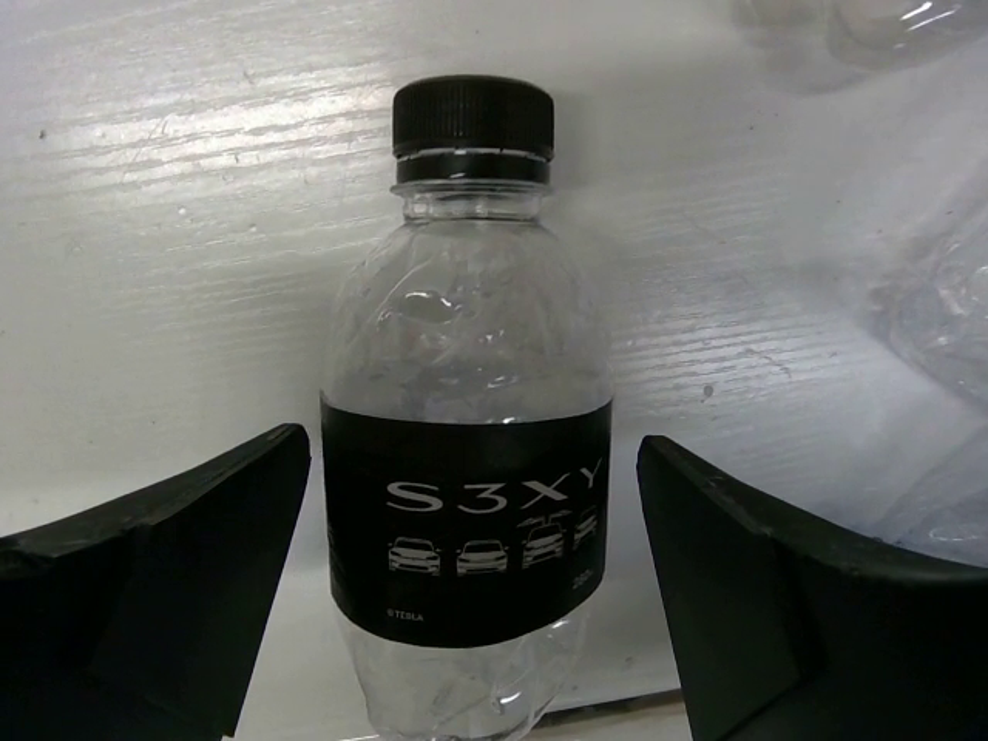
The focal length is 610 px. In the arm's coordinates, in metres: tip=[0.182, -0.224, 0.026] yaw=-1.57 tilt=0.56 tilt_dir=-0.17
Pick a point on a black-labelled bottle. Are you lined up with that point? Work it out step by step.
Black-labelled bottle: at (463, 340)
Spot straight below the gripper: (469, 443)
Error right in the image ~ -0.002 m
Error up in the image ~ 0.035 m
Image right, in the arm's axes = (cos(yaw), sin(yaw)) = (cos(-1.57), sin(-1.57)) = (0.001, -1.000)
Image up, in the arm's axes = (-sin(yaw), cos(yaw)) = (1.000, 0.001)
Move = error right * image right + error up * image up = -0.002 * (0.001, -1.000) + 0.035 * (1.000, 0.001) = (0.035, 0.002) m
Goal = tip + move = (0.182, -0.224) + (0.035, 0.002) = (0.217, -0.222) m
Length of the move = sqrt(0.035**2 + 0.002**2) = 0.035 m
Lined up (within 0.02 m)? 0.035 >= 0.02, so no
